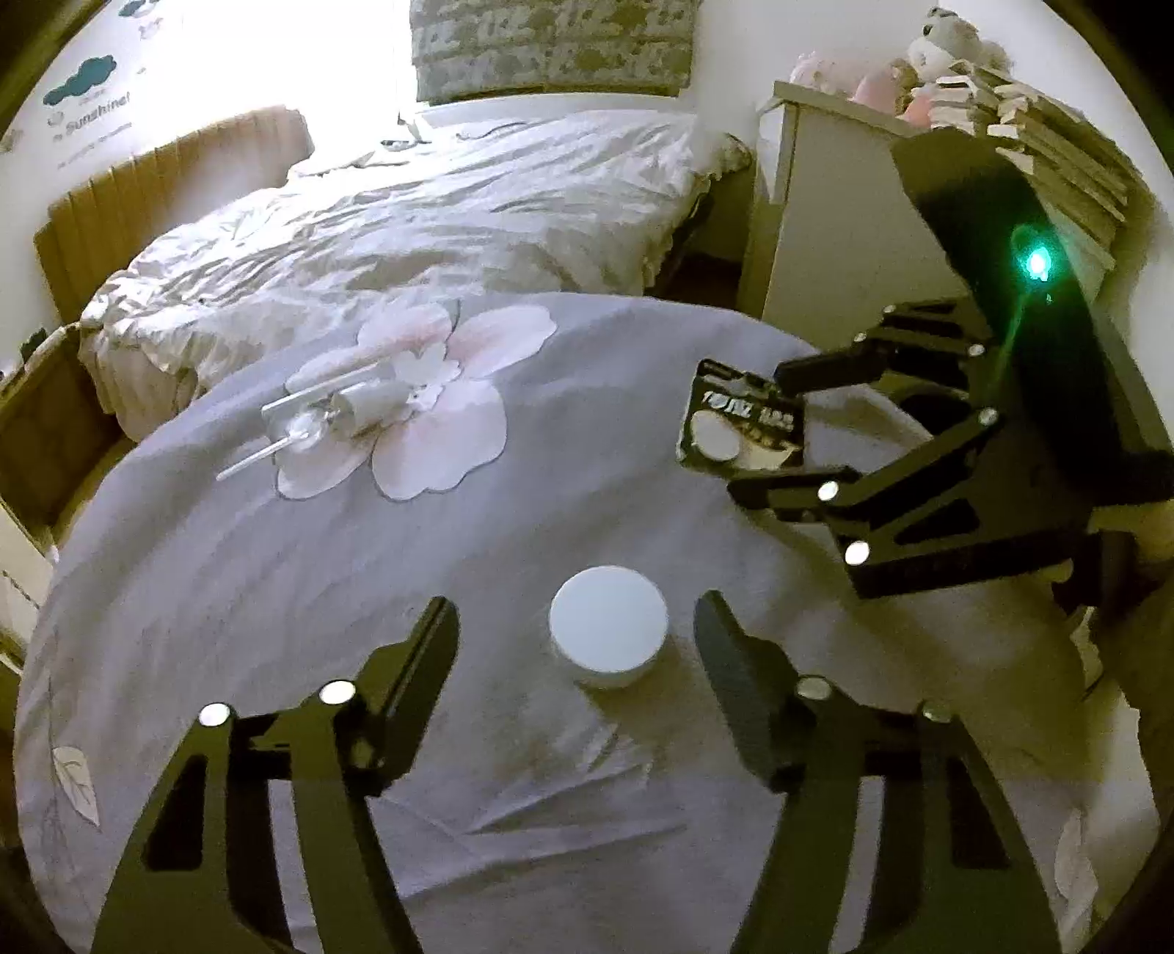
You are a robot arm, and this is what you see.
the white tub breadth ... 0.035 m.
